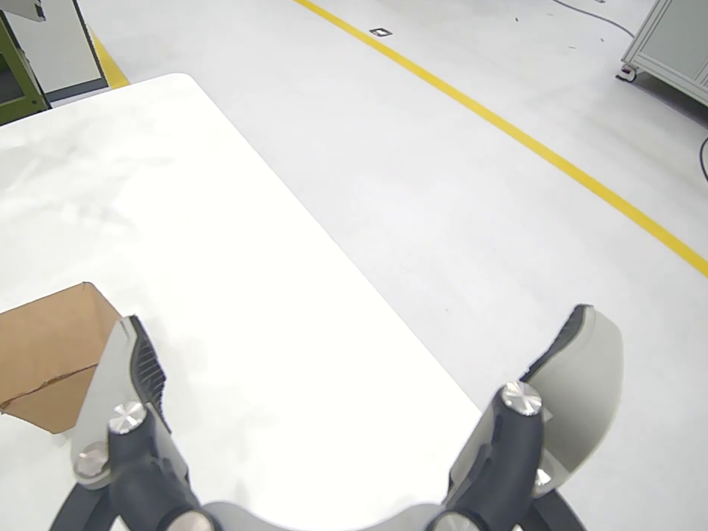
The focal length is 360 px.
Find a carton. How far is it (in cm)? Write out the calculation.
Pixel: (48, 360)
Opposite edges: (13, 415), (69, 287)
Apparent size = sqrt((69 - 13)^2 + (415 - 287)^2) = 140 px
True size ≈ 10.3 cm
Distance from the camera = focal length * true size / apparent size = 360 * 10.3 / 140 = 26.5 cm
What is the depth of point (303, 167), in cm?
141.7
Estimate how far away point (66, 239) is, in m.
0.41
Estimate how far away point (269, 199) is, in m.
0.47
